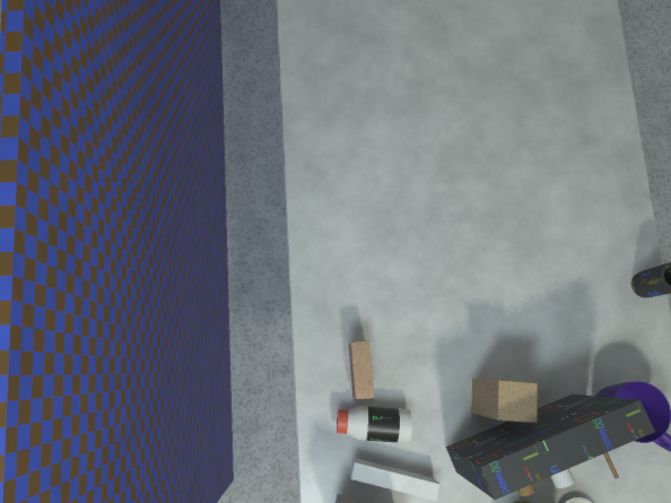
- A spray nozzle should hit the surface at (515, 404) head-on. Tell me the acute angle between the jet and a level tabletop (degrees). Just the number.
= 90
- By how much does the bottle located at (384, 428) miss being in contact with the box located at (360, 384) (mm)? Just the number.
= 10
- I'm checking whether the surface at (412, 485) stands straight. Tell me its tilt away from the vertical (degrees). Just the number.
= 90
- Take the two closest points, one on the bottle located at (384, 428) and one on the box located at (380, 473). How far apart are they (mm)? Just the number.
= 26
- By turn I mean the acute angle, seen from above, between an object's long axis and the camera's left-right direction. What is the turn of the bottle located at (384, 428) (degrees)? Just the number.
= 4
